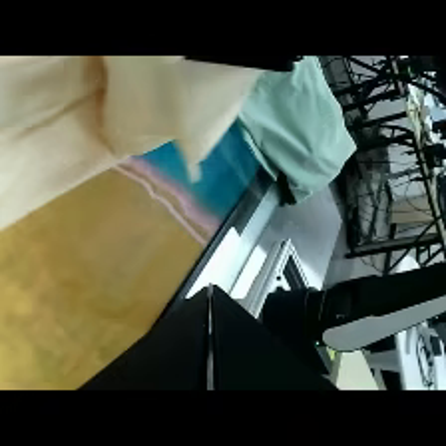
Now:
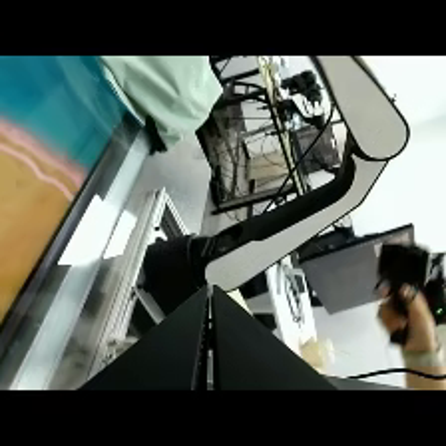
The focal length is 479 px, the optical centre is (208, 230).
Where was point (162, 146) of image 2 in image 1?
[291, 199]
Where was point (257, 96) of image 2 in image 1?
[404, 140]
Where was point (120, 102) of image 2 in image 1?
[256, 160]
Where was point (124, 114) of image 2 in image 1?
[258, 170]
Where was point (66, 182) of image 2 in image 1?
[201, 231]
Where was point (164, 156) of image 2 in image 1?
[293, 207]
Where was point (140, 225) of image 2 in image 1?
[263, 273]
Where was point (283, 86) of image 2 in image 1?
[434, 130]
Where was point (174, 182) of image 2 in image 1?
[301, 232]
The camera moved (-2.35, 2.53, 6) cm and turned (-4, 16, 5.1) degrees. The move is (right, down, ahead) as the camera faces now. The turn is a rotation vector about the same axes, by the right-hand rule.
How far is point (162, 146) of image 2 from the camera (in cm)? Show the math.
Match in image 1: (291, 199)
Lens distortion: small
Without the rotation = (291, 199) rotated by (4, -16, -5.1) degrees = (152, 164)
Shift in y = 164 - 146 = 18 px
Pixels from centre = 164 - 230 = -66 px
Depth = (focal length · move down - pixels from centre · move ahead) / shift = (479 · 2.53 - (-66) · 6) / 18 = (1211.87 - (-396)) / 18 = 1607.87 / 18 = 89.3 cm
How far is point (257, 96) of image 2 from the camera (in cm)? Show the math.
Match in image 1: (404, 140)
Lens distortion: small
Without the rotation = (404, 140) rotated by (4, -16, -5.1) degrees = (253, 102)
Shift in y = 102 - 96 = 6 px, too small to triangulate
Estimated depth ≈ 289.5 cm
